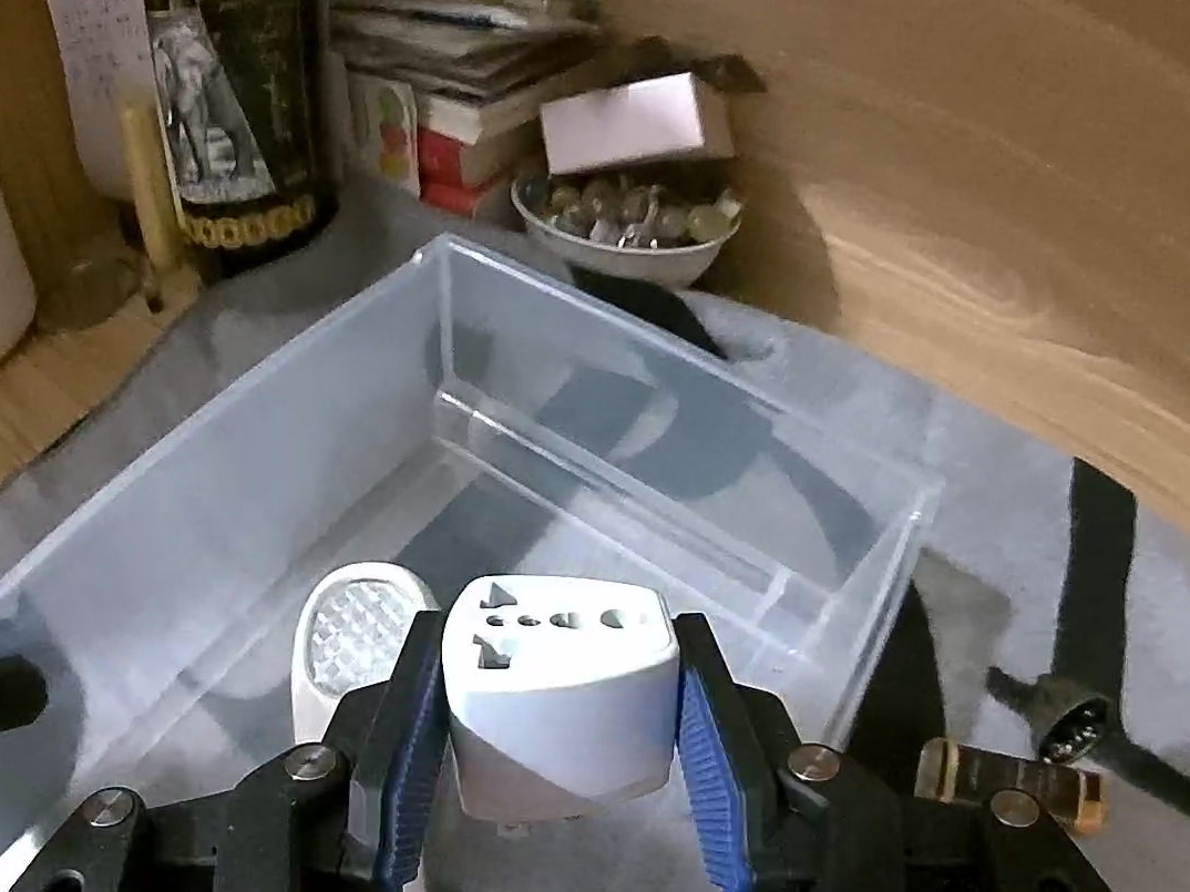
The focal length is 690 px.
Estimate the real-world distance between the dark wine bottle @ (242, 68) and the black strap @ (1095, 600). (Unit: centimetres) Looks like 40.1 centimetres.
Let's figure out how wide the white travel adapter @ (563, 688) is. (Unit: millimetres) I'd estimate 35 millimetres.
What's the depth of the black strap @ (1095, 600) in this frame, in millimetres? The camera is 217 millimetres from the black strap @ (1095, 600).
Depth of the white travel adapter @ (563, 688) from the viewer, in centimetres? Roughly 9.6 centimetres.
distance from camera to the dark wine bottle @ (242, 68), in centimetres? Somewhere near 20.5 centimetres.
